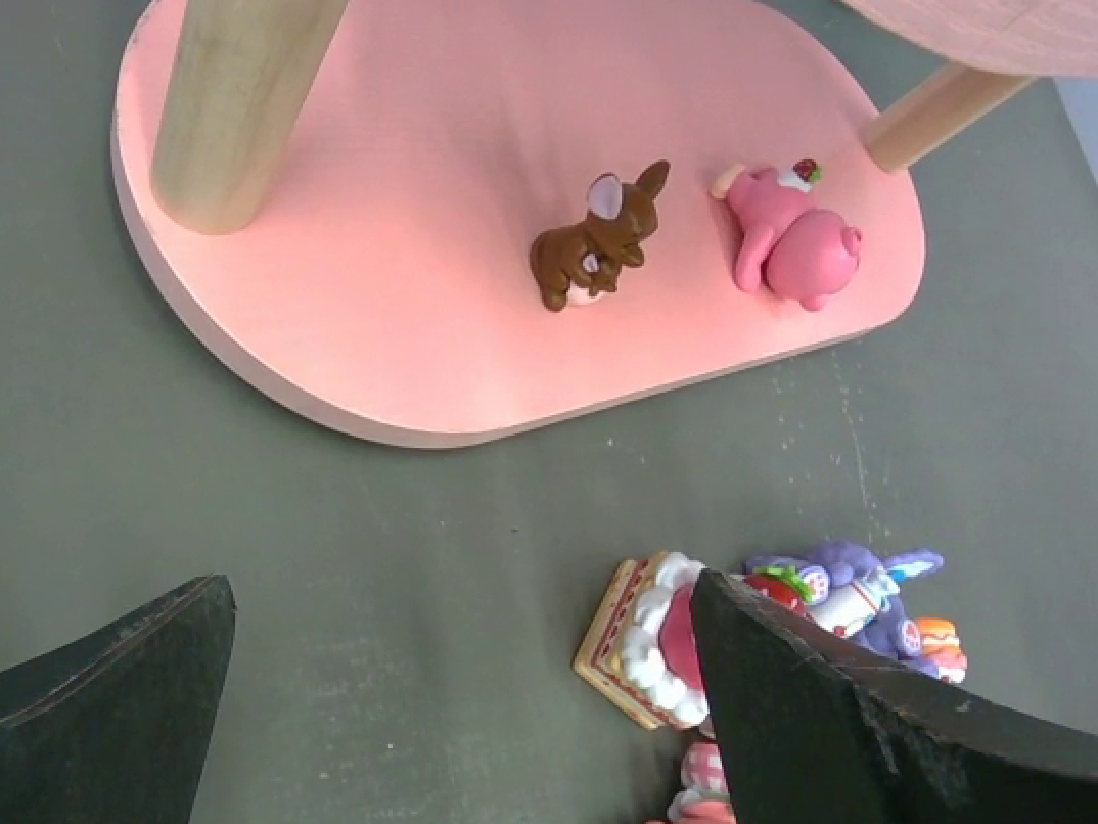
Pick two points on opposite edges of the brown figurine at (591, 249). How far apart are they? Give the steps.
Real span ≈ 5.2 cm
Edges: (542, 297), (666, 178)
Span in the image = √((666 - 542)² + (297 - 178)²) = 172 px
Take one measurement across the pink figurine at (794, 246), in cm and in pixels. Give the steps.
Real span ≈ 5.8 cm
Edges: (774, 168), (811, 310)
Span in the image = √((811 - 774)² + (310 - 168)²) = 147 px
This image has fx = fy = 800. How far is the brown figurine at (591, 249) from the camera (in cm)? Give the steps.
Depth = focal length · real span / span in the image = 800 · 5.2 / 172 = 24.2 cm
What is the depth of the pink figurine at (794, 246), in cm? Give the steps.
Depth = focal length · real span / span in the image = 800 · 5.8 / 147 = 31.6 cm
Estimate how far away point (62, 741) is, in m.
0.089
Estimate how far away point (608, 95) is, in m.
0.316
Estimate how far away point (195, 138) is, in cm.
18.6
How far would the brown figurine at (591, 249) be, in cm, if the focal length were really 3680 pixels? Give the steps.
Depth = focal length · real span / span in the image = 3680 · 5.2 / 172 = 111.3 cm
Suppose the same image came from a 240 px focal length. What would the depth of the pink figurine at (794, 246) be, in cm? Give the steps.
Depth = focal length · real span / span in the image = 240 · 5.8 / 147 = 9.5 cm
